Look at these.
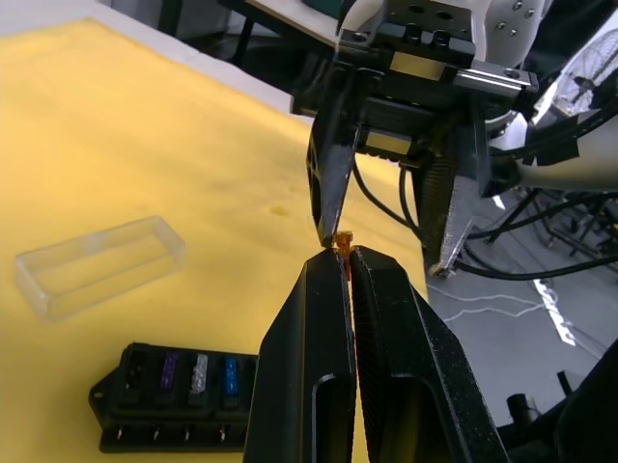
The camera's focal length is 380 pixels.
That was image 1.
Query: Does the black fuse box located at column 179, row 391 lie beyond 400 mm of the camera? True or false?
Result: false
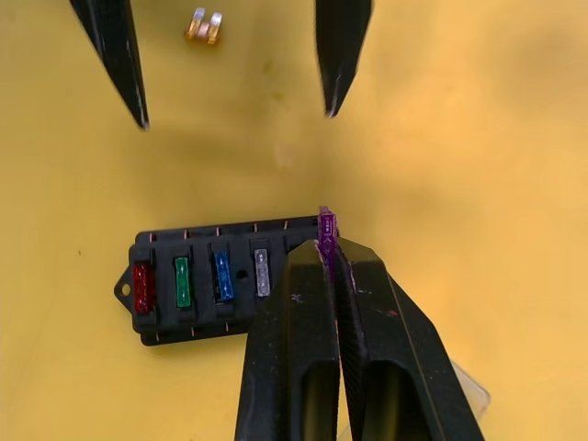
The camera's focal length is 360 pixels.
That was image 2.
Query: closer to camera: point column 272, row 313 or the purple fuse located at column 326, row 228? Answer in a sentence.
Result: In the comparison between point column 272, row 313 and the purple fuse located at column 326, row 228, the closer to the camera is point column 272, row 313.
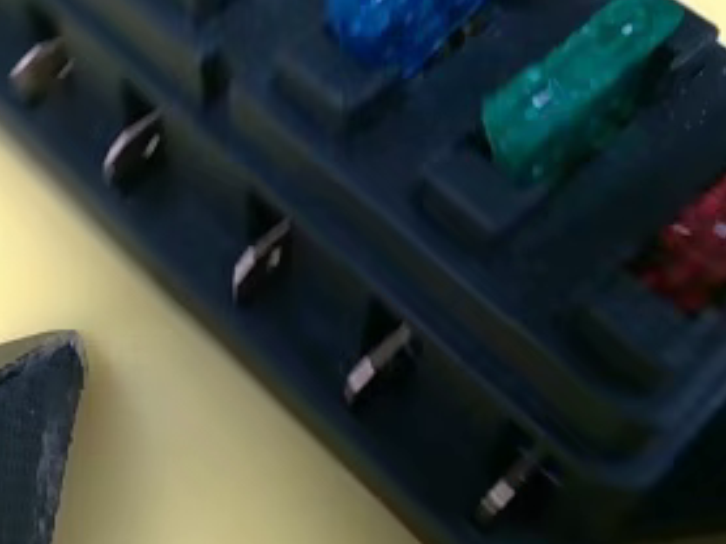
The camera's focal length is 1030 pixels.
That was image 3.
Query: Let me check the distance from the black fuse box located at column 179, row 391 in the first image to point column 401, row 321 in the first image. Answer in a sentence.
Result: distance from the black fuse box located at column 179, row 391 in the first image to point column 401, row 321 in the first image is roughly 153 mm
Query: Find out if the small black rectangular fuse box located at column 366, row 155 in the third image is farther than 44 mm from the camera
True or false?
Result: true
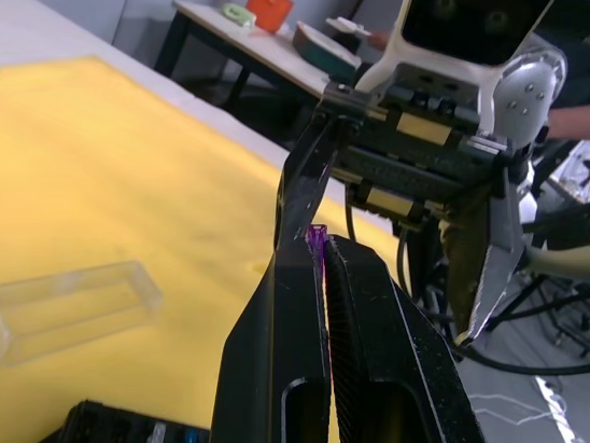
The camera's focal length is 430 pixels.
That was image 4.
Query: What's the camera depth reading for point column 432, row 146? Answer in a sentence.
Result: Point column 432, row 146 has a depth from the camera of 157 mm.
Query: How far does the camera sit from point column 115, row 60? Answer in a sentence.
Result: The z-distance from the camera to point column 115, row 60 is 668 mm.
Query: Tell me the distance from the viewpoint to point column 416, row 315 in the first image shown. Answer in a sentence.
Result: The image puts point column 416, row 315 in the first image shown at a depth of 67 mm.
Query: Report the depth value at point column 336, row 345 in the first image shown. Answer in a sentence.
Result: Looking through the camera, point column 336, row 345 in the first image shown is about 62 mm away.
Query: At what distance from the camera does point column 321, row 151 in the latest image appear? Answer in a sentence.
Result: The image puts point column 321, row 151 in the latest image at a depth of 148 mm.
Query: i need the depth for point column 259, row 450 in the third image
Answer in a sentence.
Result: By my estimate, point column 259, row 450 in the third image is 103 mm from the camera.
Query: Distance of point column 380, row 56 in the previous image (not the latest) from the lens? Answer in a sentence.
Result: Point column 380, row 56 in the previous image (not the latest) lies at roughly 87 mm from the camera.
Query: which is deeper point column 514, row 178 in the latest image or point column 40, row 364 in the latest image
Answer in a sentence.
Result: Between point column 514, row 178 in the latest image and point column 40, row 364 in the latest image, the one lying at greater depth is point column 40, row 364 in the latest image.
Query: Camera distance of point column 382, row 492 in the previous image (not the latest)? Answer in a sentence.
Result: The distance from the camera to point column 382, row 492 in the previous image (not the latest) comes out to 92 mm.
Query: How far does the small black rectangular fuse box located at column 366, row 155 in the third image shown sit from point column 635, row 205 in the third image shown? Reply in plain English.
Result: Straight-line distance, point column 635, row 205 in the third image shown to the small black rectangular fuse box located at column 366, row 155 in the third image shown: 22 mm.
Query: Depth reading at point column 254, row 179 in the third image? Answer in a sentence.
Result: Point column 254, row 179 in the third image is at a depth of 91 mm.
